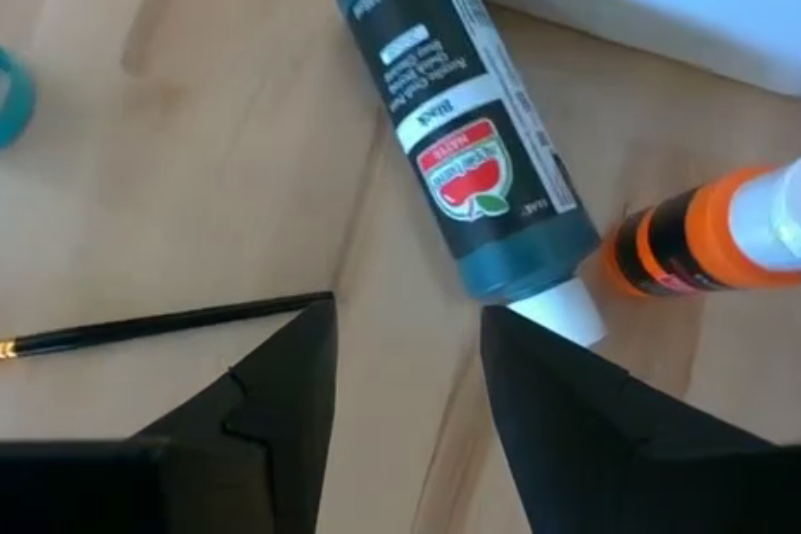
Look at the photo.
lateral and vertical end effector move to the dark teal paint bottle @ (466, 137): 2.5 centimeters to the right, then 2.1 centimeters up
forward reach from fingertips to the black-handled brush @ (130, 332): 9.8 centimeters
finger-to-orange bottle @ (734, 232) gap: 9.5 centimeters
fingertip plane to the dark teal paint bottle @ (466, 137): 8.6 centimeters
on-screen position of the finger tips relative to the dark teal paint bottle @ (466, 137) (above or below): below
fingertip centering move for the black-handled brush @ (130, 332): 10.2 centimeters to the left, then 6.0 centimeters down
